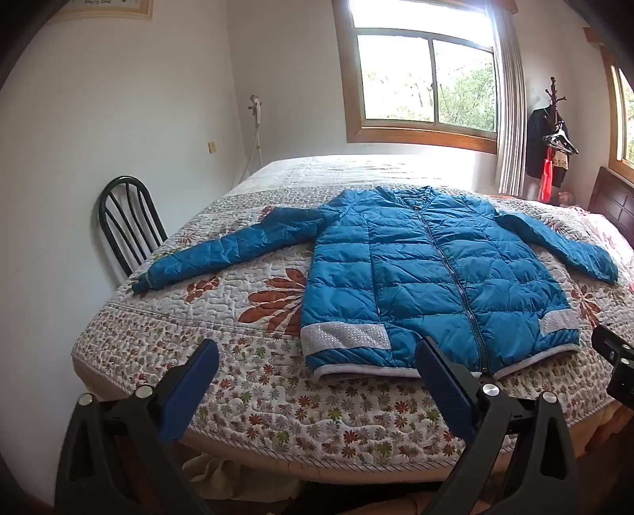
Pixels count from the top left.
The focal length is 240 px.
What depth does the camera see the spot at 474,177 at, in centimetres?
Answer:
182.3 cm
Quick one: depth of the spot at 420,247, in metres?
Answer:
0.406 m
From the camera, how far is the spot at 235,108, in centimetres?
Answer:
177.6 cm
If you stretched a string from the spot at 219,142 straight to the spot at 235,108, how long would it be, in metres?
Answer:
0.467 m
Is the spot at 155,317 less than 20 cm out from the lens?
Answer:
No
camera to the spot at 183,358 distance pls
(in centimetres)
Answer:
28.8 cm
